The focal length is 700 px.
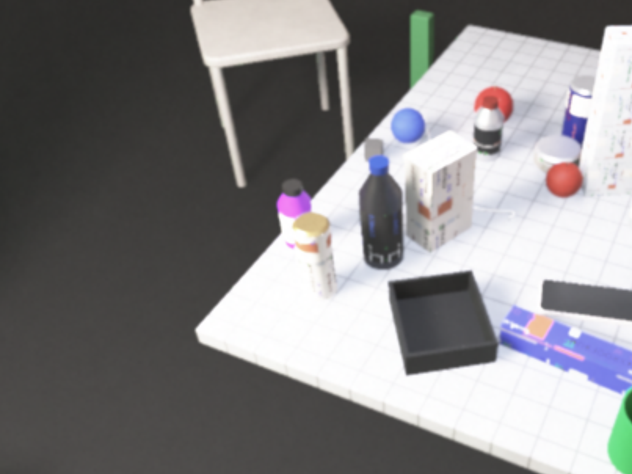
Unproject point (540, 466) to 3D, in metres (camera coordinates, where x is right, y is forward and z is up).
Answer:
(0.275, 0.824, -0.283)

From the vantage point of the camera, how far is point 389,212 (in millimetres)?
1021

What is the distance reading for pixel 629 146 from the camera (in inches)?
43.68

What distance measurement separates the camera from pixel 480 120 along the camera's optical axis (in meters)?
1.235

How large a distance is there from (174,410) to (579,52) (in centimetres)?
128.1

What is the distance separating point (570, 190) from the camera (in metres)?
1.150

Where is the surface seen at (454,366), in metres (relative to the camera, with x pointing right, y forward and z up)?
(0.187, 0.930, -0.175)

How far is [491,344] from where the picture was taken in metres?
0.907

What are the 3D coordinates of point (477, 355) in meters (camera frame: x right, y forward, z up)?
(0.217, 0.919, -0.159)

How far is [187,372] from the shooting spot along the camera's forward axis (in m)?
1.859

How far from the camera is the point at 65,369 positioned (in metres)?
1.913

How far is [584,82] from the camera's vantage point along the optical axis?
4.034 ft

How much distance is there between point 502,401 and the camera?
2.906 ft
